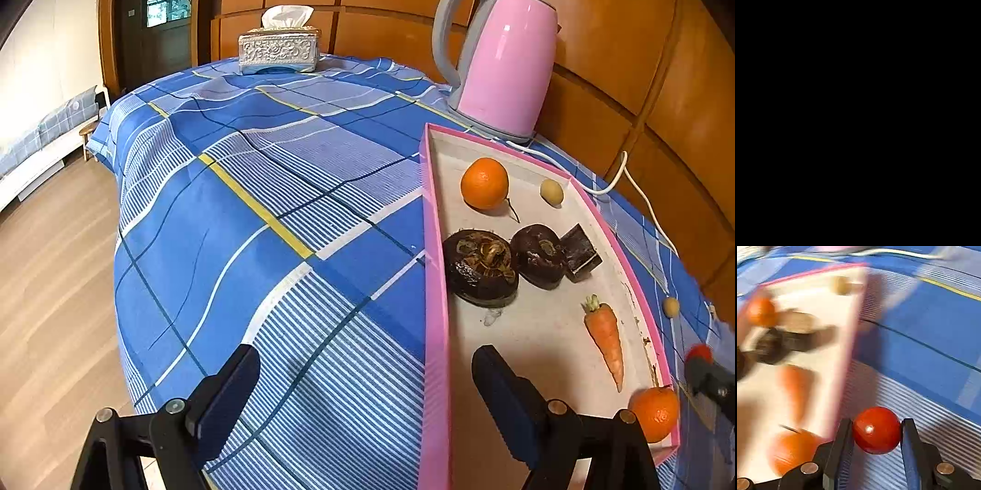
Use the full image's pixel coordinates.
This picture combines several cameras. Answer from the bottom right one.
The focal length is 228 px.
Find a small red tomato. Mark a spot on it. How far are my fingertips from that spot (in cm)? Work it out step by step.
Where the fingertips would meet: pixel (878, 427), depth ≈ 12.9 cm
Small red tomato: pixel (877, 430), depth ≈ 11.0 cm
Ahead = object depth - fingertip depth = 11.0 - 12.9 = -1.9 cm
Right of the fingertips ≈ -0.1 cm
Down from the fingertips ≈ -0.4 cm
Straight-line distance = √(ahead² + right² + down²) = √((-1.9)² + (-0.1)² + (-0.4)²) = 1.9 cm
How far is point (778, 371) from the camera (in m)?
0.230
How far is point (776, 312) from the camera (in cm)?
28.1
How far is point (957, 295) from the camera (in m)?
0.272
